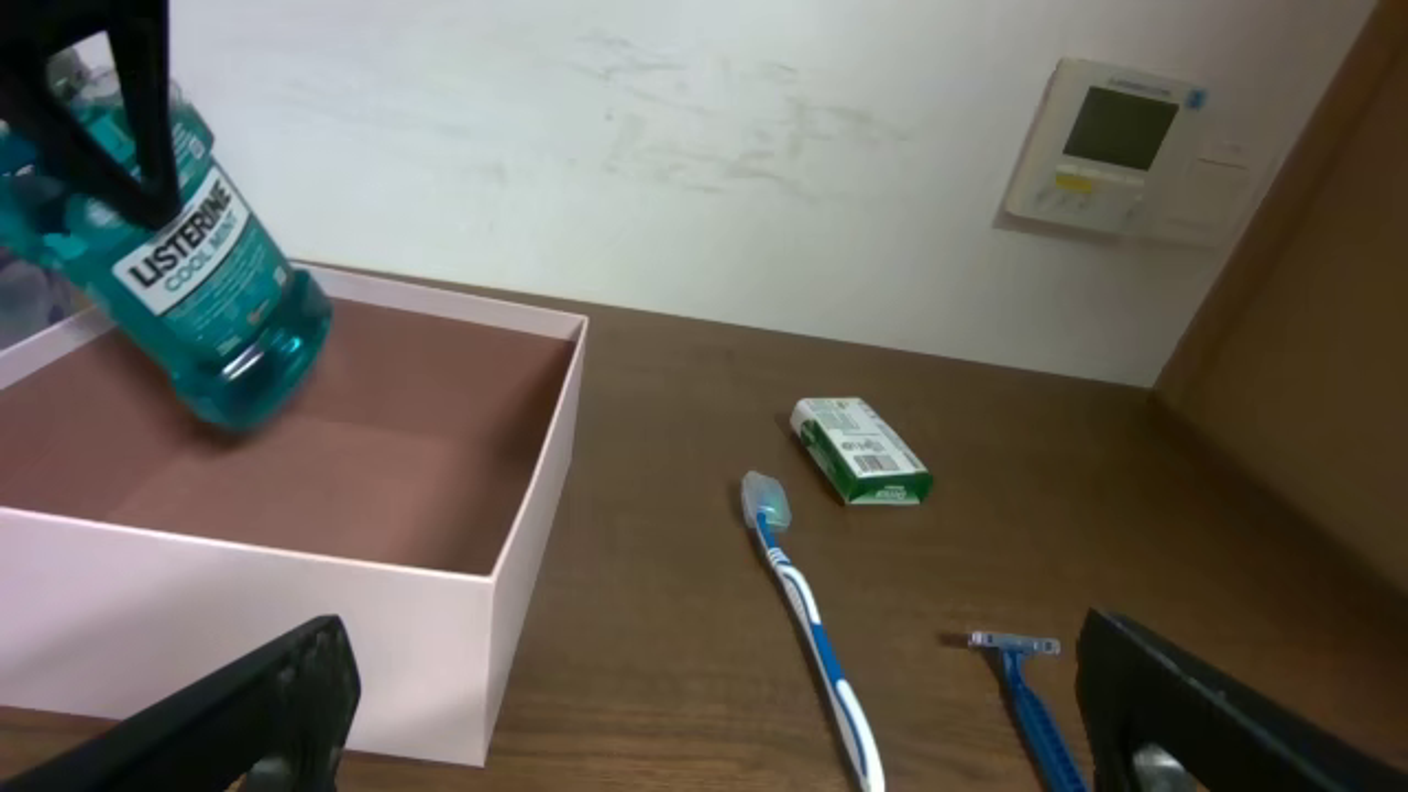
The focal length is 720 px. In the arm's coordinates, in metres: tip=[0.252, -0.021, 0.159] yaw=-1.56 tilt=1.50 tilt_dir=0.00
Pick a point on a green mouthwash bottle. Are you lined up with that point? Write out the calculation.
Green mouthwash bottle: at (179, 267)
Spot straight below the gripper: below the image
Error right in the image ≈ -0.190 m
Error up in the image ≈ 0.187 m
Image right, in the arm's axes = (cos(yaw), sin(yaw)) = (cos(-1.56), sin(-1.56)) = (0.011, -1.000)
Image up, in the arm's axes = (-sin(yaw), cos(yaw)) = (1.000, 0.011)
Move = error right · image right + error up · image up = -0.190 · (0.011, -1.000) + 0.187 · (1.000, 0.011) = (0.185, 0.192) m
Goal = tip + move = (0.252, -0.021) + (0.185, 0.192) = (0.437, 0.171) m
Length of the move = √(0.185² + 0.192²) = 0.267 m
Lined up (within 0.02 m)? 0.267 ≥ 0.02, so no
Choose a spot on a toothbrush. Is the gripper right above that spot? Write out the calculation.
Toothbrush: at (764, 498)
Spot straight below the gripper: below the image
Error right in the image ≈ 0.067 m
Error up in the image ≈ 0.253 m
Image right, in the arm's axes = (cos(yaw), sin(yaw)) = (cos(-1.56), sin(-1.56)) = (0.011, -1.000)
Image up, in the arm's axes = (-sin(yaw), cos(yaw)) = (1.000, 0.011)
Move = error right · image right + error up · image up = 0.067 · (0.011, -1.000) + 0.253 · (1.000, 0.011) = (0.254, -0.064) m
Goal = tip + move = (0.252, -0.021) + (0.254, -0.064) = (0.506, -0.085) m
Length of the move = √(0.254² + (-0.064)²) = 0.262 m
Lined up (within 0.02 m)? 0.262 ≥ 0.02, so no
